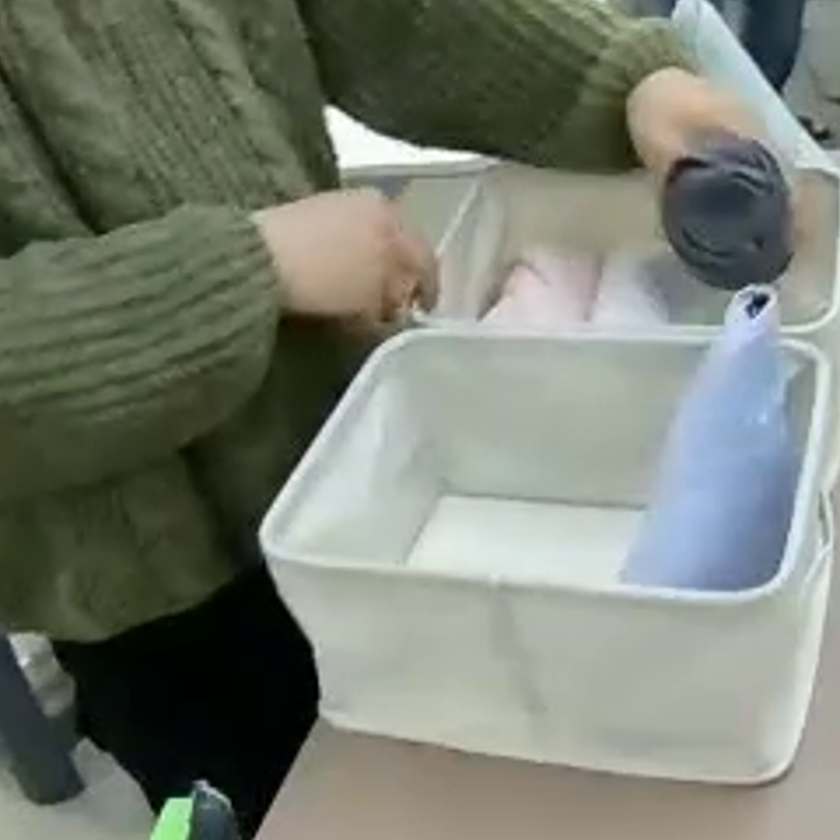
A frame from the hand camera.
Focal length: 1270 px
Does the left half of the photo contain less or more of the lavender-blue cone than the right half? less
Which half of the picture (right or left) would you mask so that the lavender-blue cone disappears? right
